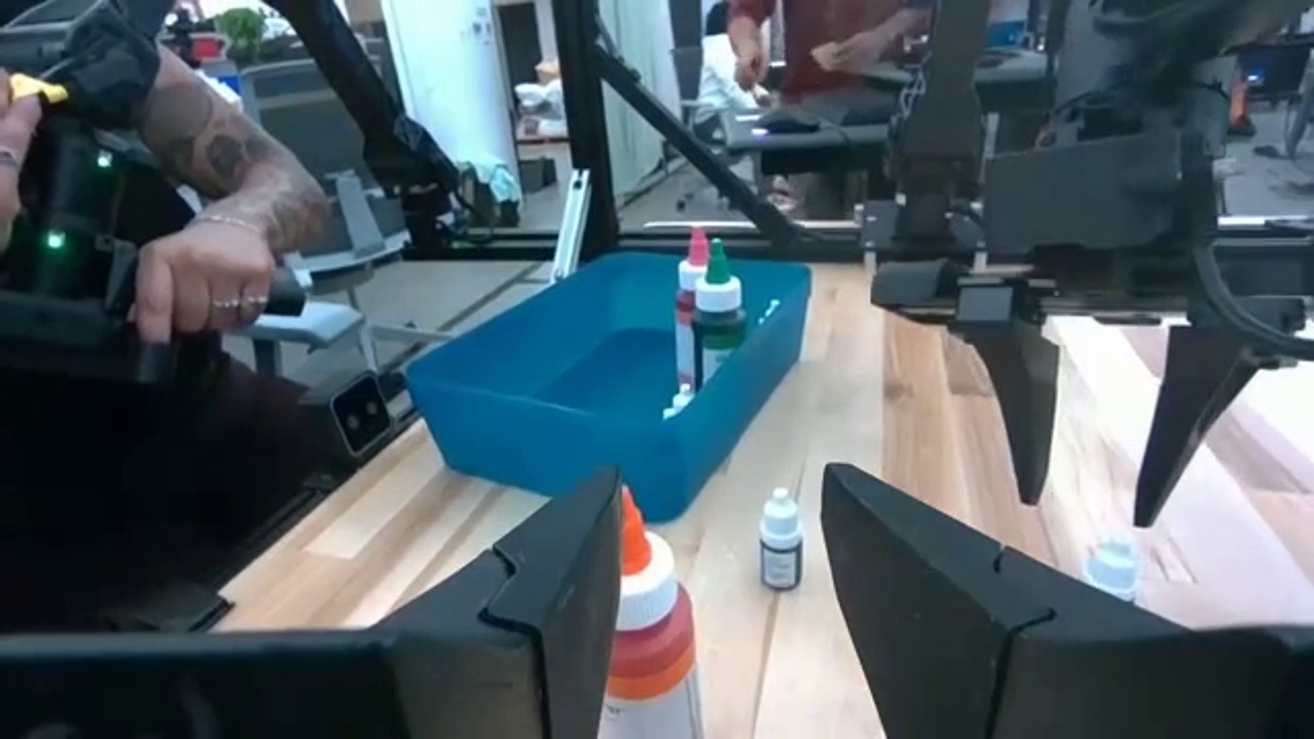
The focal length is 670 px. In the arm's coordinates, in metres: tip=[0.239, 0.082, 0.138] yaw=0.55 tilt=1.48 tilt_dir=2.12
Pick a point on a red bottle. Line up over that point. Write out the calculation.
Red bottle: pixel (647, 614)
Where the gripper would land: below the picture
Offset right in the picture ≈ -0.016 m
Offset up in the picture ≈ 0.051 m
Picture right, in the arm's axes = (cos(yaw), sin(yaw)) = (cos(0.55), sin(0.55)) = (0.853, 0.523)
Picture up, in the arm's axes = (-sin(yaw), cos(yaw)) = (-0.523, 0.853)
Move = offset right × picture right + offset up × picture up = -0.016 × (0.853, 0.523) + 0.051 × (-0.523, 0.853) = (-0.040, 0.035) m
Goal = tip + move = (0.239, 0.082) + (-0.040, 0.035) = (0.199, 0.117) m
Distance to move = √((-0.040)² + 0.035²) = 0.053 m
Lined up to begin with (within 0.02 m)? 0.053 ≥ 0.02, so no
